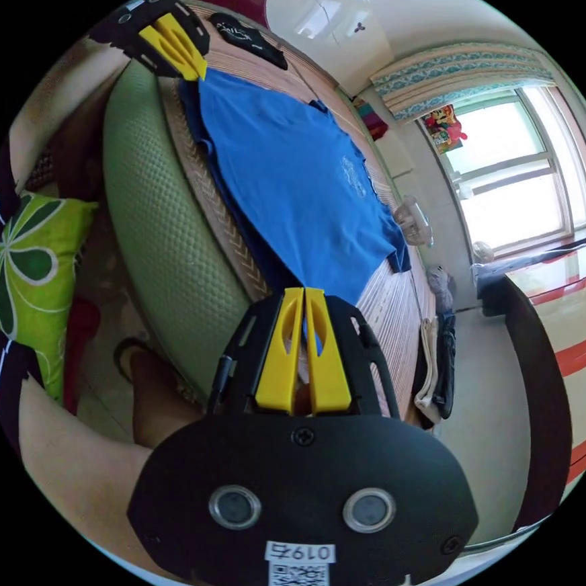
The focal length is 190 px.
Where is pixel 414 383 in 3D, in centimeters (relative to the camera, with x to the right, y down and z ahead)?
(55.4, 42.4, 70.4)

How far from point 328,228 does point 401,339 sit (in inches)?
20.70

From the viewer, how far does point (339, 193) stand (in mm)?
498

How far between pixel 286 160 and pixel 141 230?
1.053 ft

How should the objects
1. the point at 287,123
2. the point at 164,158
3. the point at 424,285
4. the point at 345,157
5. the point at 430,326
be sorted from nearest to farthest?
the point at 164,158 < the point at 287,123 < the point at 345,157 < the point at 430,326 < the point at 424,285

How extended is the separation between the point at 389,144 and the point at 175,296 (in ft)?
8.775

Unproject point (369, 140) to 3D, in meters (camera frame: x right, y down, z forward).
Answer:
(0.816, -1.683, 1.558)

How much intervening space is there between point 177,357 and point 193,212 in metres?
0.232

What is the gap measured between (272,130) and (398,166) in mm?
2262

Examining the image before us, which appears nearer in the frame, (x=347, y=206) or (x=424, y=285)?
(x=347, y=206)

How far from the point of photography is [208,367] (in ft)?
0.852

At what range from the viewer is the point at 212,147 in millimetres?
240

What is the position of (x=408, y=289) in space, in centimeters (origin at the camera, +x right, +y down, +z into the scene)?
(60.8, -1.8, 88.6)

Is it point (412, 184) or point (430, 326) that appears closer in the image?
point (430, 326)

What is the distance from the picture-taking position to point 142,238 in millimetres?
218

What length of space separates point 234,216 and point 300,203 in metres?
0.166

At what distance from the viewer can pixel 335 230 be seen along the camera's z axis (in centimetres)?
43.6

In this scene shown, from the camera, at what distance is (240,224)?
0.259 meters

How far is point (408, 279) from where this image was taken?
0.957 m

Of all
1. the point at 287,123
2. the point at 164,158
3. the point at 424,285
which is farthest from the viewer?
the point at 424,285

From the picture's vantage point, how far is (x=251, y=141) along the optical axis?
30.0 cm

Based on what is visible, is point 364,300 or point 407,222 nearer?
point 364,300

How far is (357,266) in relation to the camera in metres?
0.485
